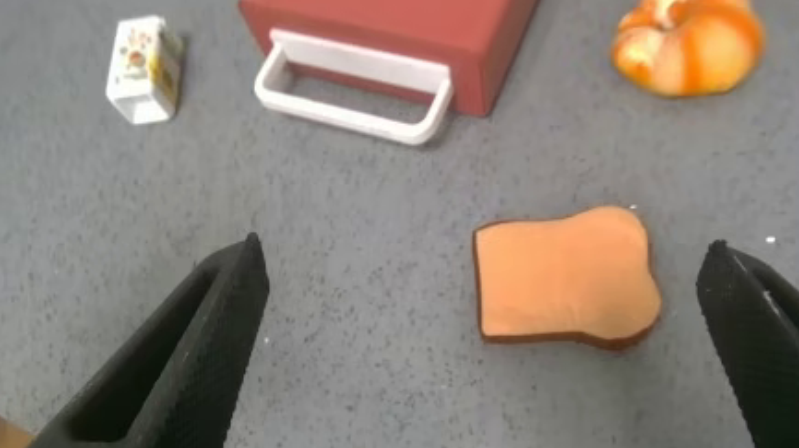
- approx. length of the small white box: 89 millimetres
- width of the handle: 63 millimetres
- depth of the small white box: 493 millimetres
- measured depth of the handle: 448 millimetres
